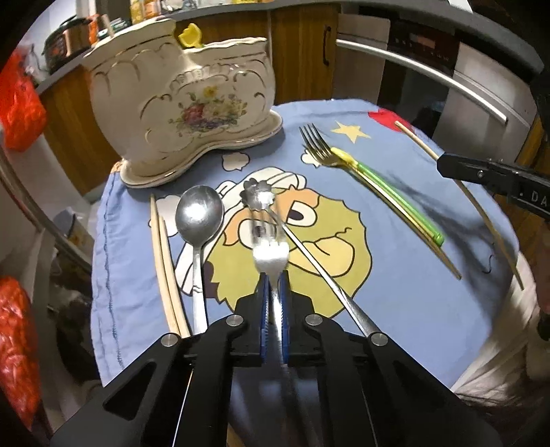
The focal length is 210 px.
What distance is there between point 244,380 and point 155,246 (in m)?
0.114

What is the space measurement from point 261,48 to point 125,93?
4.63 inches

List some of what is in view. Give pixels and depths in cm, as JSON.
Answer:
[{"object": "gold fork", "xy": [318, 148], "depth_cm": 21.7}, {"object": "blue cartoon cloth", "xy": [395, 275], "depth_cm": 12.9}, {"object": "flower-headed spoon", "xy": [292, 237], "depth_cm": 15.1}, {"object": "silver fork", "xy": [270, 258], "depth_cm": 13.8}, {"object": "cream floral two-pot ceramic holder", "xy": [193, 103], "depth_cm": 14.1}, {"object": "green-handled utensil", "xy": [395, 196], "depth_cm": 16.4}]

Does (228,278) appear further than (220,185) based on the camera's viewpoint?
No

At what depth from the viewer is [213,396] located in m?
0.043

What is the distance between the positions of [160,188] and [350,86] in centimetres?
62.6

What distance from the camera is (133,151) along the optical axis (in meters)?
0.141

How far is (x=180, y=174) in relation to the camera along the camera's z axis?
0.190 metres

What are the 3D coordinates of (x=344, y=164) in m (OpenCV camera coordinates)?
(0.069, -0.062, 0.194)

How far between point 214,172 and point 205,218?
0.214 feet

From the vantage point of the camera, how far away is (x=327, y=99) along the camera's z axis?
648mm

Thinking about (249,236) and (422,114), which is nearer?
(249,236)

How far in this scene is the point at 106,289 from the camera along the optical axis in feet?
0.391

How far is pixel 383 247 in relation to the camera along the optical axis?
0.144m

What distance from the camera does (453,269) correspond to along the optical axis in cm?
12.7

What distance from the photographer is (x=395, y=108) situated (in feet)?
1.416

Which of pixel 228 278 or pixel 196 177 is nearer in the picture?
pixel 228 278

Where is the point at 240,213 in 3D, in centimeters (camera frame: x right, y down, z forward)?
(-2.7, -1.1, 16.5)
